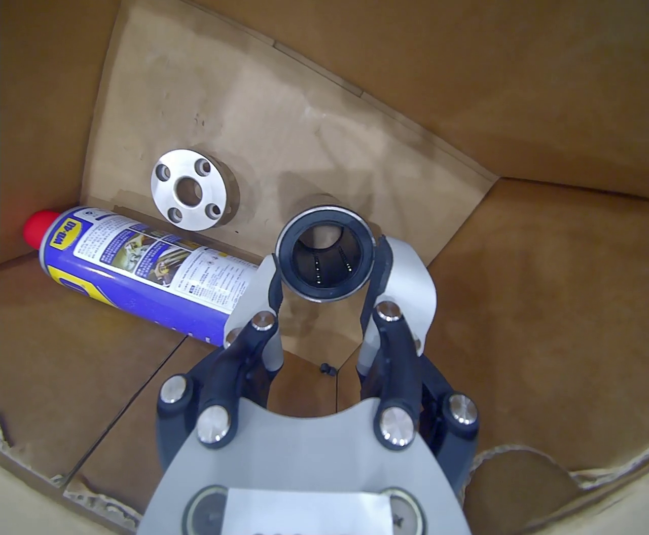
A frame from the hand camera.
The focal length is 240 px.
the flange located at (188, 191) depth estimate: 6.8 in
estimated depth of the box located at (508, 126): 3.8 in
closer to viewer the sleeve located at (325, 252) vs the point at (200, 370): the point at (200, 370)
range to the spray can located at (143, 263): 5.9 in
real distance the spray can located at (143, 263) to the sleeve located at (325, 252): 4.6 in
additional distance the point at (167, 96) beyond the point at (559, 85): 4.2 in
